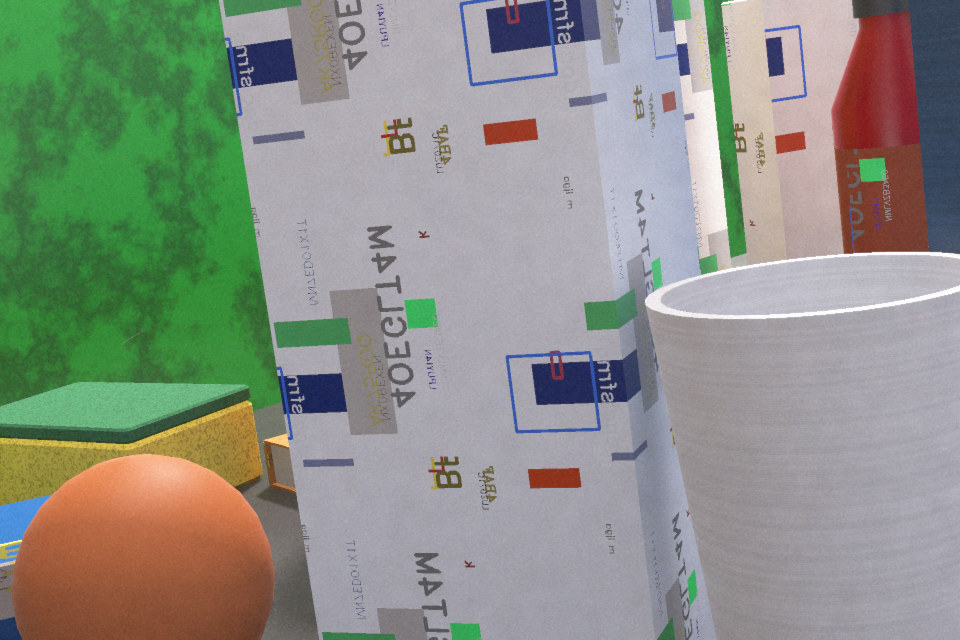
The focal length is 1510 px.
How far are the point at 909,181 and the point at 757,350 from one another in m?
0.390

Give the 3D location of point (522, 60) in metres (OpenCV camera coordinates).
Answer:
(0.008, -0.051, 0.295)

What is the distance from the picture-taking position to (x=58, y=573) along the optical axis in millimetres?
364

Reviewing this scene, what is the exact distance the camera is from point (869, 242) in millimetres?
639

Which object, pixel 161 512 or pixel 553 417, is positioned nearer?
pixel 553 417

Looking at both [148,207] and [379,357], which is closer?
[379,357]

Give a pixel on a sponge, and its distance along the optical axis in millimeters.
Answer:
(123, 427), 561 millimeters

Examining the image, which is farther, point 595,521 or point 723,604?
point 595,521

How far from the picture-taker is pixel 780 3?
72.3 centimetres

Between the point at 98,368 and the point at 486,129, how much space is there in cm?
78.7

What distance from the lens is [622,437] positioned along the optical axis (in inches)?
11.95

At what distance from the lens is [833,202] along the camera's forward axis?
29.37 inches

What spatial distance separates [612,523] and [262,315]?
2.804 feet

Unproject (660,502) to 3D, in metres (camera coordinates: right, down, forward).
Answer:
(0.038, 0.039, 0.319)

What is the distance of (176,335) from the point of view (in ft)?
3.557

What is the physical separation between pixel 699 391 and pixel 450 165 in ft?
0.233

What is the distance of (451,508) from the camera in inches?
12.66

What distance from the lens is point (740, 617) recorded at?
0.933ft
